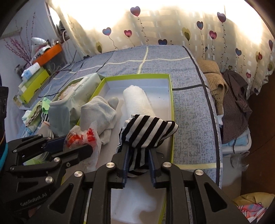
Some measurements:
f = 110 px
Give the 3D distance separating the black-and-white striped sock at (148,131) and the point at (166,182). Reply in plain English.
Straight line: 5.6 centimeters.
Give the 3D distance separating the point at (65,42) and the point at (110,59). Reply in plain English.
Straight line: 54.8 centimeters.
Give the 3D distance separating the point at (151,74) and the point at (92,81). Reply in plain English.
Straight line: 12.8 centimeters.
Give the 3D distance separating the point at (116,93) and the point at (117,44). Reply in plain English.
Straight line: 39.6 centimeters.
What is the depth value of the point at (92,81)? Reply in plain English.
It's roughly 20.8 centimeters from the lens.
In this photo, does the black-and-white striped sock at (148,131) lie less than 27 centimeters from the point the shot was taken from? True or false?
True.
Which would the camera see as farther away: the point at (151,74) or the point at (166,182)? Reply in plain English.
The point at (151,74) is more distant.
Which object has the greater depth, the point at (116,93) or the point at (117,44)? Reply in plain English.
The point at (117,44) is further away.
